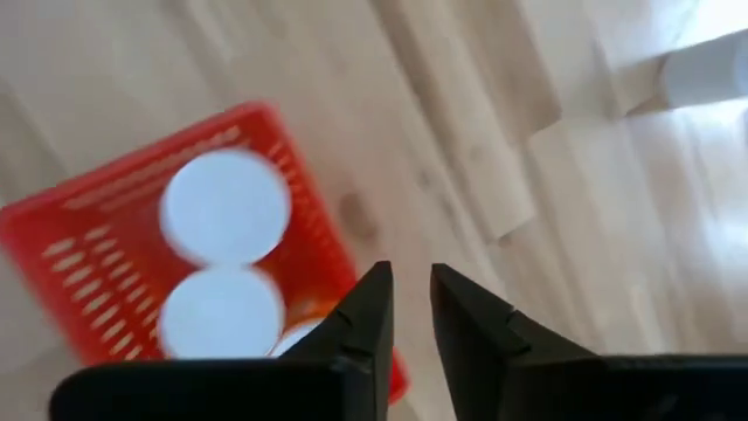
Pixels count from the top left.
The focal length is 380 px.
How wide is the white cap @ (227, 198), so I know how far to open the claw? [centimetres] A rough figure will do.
Best guess: 5 centimetres.
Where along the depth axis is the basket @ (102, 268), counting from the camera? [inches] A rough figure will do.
Roughly 7 inches from the viewpoint.
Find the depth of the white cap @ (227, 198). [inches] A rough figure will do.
Depth: 6 inches.
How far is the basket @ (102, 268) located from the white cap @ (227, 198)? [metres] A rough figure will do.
Best guess: 0.08 metres.
